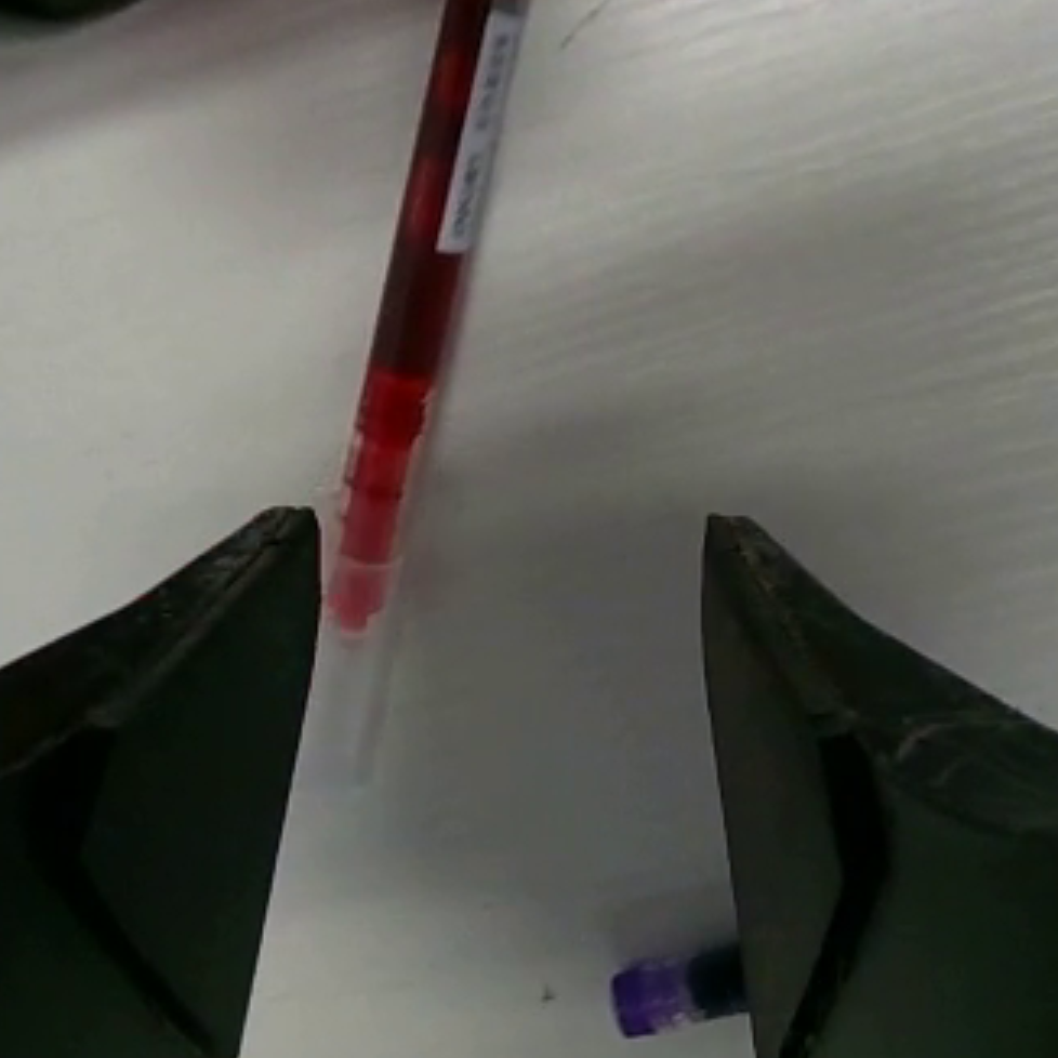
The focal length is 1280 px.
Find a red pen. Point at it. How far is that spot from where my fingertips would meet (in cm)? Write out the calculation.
Where the fingertips would meet: pixel (504, 542), depth ≈ 14.9 cm
Red pen: pixel (446, 176), depth ≈ 16.2 cm
Forward = object depth − fingertip depth = 16.2 − 14.9 = 1.3 cm
Right of the fingertips ≈ -0.8 cm
Down from the fingertips ≈ -4.5 cm
Distance = √(forward² + right² + down²) = √(1.3² + (-0.8)² + (-4.5)²) = 4.8 cm
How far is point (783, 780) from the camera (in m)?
0.092
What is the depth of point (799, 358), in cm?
16.6
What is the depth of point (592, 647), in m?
0.181
